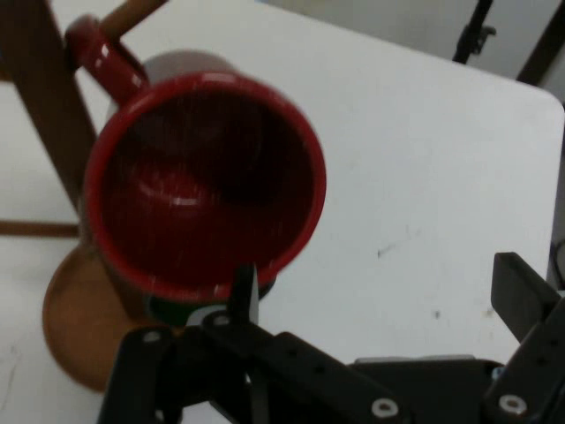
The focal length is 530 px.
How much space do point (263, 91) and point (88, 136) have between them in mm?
93

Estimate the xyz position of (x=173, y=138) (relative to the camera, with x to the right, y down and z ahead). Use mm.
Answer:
(-56, -38, 275)

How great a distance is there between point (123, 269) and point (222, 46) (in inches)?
17.31

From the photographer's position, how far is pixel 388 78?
604 millimetres

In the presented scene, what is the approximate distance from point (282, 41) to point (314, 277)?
0.303m

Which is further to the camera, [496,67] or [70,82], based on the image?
[496,67]

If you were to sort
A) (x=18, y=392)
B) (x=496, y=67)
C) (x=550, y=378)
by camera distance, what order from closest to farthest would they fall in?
(x=550, y=378) < (x=18, y=392) < (x=496, y=67)

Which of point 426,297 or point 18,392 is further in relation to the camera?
point 426,297

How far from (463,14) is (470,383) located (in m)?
1.059

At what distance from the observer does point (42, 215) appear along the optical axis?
470 millimetres

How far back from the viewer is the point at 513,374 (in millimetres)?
102

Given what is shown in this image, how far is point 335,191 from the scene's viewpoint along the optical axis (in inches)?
20.23

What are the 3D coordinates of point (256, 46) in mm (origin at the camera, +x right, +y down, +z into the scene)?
(-31, -189, 614)

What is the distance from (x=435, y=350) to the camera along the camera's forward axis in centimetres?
43.1

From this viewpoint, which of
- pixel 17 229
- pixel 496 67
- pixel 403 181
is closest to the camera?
pixel 17 229

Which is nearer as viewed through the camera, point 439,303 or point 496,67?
point 439,303

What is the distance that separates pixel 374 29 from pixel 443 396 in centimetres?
110.8

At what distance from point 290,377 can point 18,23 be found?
17.0 cm

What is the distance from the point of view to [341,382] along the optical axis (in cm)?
10.4

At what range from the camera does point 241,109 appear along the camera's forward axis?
26.9cm

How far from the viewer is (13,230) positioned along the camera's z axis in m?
0.308

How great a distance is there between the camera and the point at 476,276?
473 millimetres

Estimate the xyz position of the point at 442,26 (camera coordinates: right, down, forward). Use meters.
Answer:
(0.316, -0.367, 1.066)
